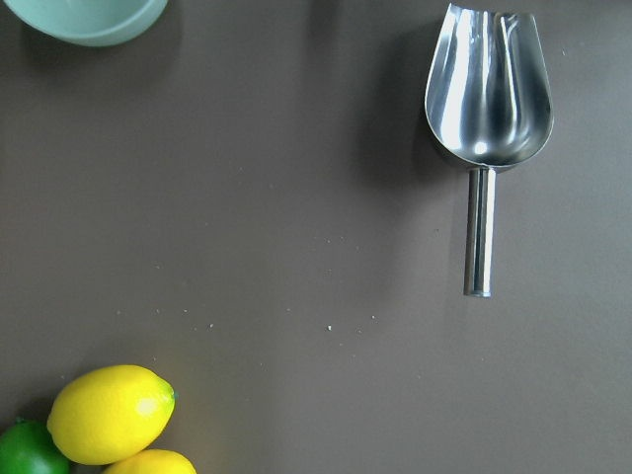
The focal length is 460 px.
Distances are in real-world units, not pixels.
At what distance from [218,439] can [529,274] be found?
11.33 inches

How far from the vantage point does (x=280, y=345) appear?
1.227 feet

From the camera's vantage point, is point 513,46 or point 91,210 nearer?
point 513,46

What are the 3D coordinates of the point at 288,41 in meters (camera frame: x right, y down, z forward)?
(-0.024, -0.162, 0.382)

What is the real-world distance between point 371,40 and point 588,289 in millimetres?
271

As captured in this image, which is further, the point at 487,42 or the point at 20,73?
the point at 20,73

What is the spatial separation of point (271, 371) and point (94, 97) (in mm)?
272

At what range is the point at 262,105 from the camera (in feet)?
1.248

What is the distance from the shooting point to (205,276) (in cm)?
37.7

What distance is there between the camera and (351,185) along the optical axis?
37.8 centimetres

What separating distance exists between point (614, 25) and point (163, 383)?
18.36 inches

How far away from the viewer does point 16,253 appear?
0.378 m

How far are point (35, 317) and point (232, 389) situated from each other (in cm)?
17.4

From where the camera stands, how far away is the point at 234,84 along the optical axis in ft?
1.251

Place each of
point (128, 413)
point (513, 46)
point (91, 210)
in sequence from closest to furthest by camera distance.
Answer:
point (128, 413)
point (513, 46)
point (91, 210)

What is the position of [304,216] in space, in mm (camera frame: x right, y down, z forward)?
(-10, -16, 377)

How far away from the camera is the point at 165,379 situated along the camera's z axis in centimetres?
37.4

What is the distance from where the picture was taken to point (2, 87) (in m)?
0.383

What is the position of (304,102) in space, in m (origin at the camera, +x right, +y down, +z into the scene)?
(-0.011, -0.111, 0.380)

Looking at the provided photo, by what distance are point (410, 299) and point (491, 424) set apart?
0.119 meters

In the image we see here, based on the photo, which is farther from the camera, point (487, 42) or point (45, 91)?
point (45, 91)

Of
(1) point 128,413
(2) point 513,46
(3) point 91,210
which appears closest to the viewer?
(1) point 128,413

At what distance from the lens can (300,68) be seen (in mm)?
381
